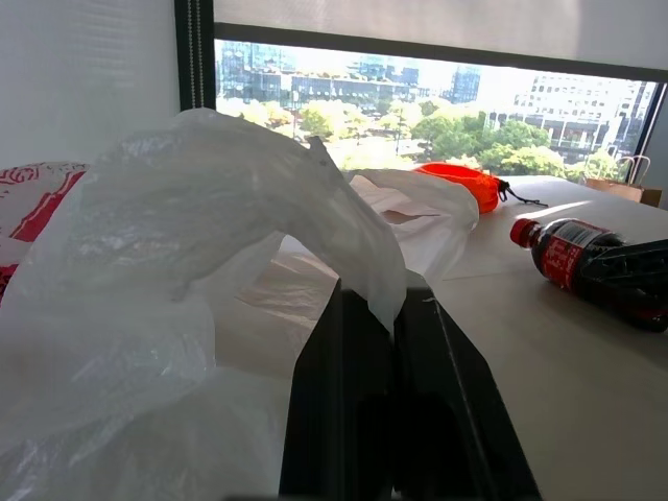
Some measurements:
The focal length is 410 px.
- please estimate depth for point (177,266)
(Unit: centimetres) Tell me briefly.
- The estimated depth of point (177,266) from the camera is 10.7 centimetres.
- please estimate depth for point (399,264)
(Unit: centimetres) Tell me briefly.
- The estimated depth of point (399,264) from the camera is 7.4 centimetres.
- please estimate depth for point (386,349)
(Unit: centimetres) Tell me briefly.
- The estimated depth of point (386,349) from the camera is 6.6 centimetres.
- please estimate depth for point (48,192)
(Unit: centimetres) Tell me briefly.
- The estimated depth of point (48,192) from the camera is 24.2 centimetres.
